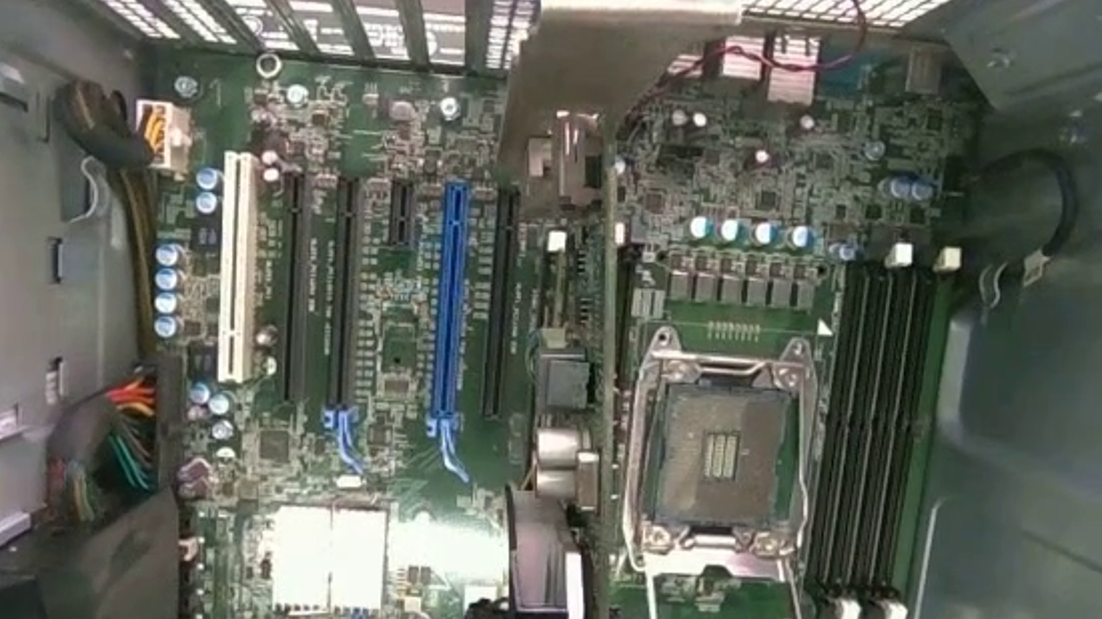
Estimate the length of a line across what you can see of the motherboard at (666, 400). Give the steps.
Actual span: about 30.3 cm
Opposite edges: (188, 396), (931, 403)
Apparent span = sqrt((931 - 188)^2 + (403 - 396)^2) = 743 px
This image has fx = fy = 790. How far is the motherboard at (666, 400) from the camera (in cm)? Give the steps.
Depth = focal length * actual span / apparent span = 790 * 30.3 / 743 = 32.2 cm
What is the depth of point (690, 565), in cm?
32.2
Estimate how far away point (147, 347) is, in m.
0.309
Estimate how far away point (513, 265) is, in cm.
31.0
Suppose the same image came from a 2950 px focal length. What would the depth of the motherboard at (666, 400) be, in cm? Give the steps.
Depth = focal length * actual span / apparent span = 2950 * 30.3 / 743 = 120.3 cm
